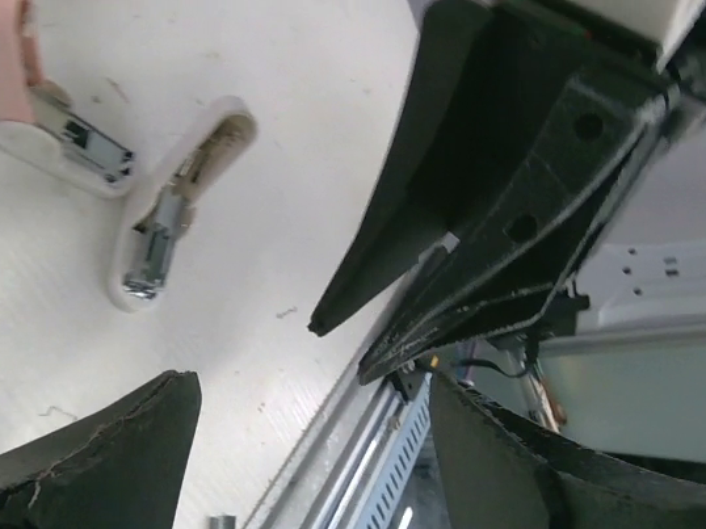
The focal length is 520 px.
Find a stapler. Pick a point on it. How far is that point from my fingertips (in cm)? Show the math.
Where the fingertips would meet: pixel (309, 378), depth ≈ 14.9 cm
Stapler: pixel (160, 202), depth ≈ 25.2 cm
Ahead = object depth - fingertip depth = 25.2 - 14.9 = 10.3 cm
Right of the fingertips ≈ -7.3 cm
Down from the fingertips ≈ -7.4 cm
Total distance = √(ahead² + right² + down²) = √(10.3² + (-7.3)² + (-7.4)²) = 14.6 cm
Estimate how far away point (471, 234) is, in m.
0.17
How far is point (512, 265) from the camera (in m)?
0.19
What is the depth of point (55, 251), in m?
0.23
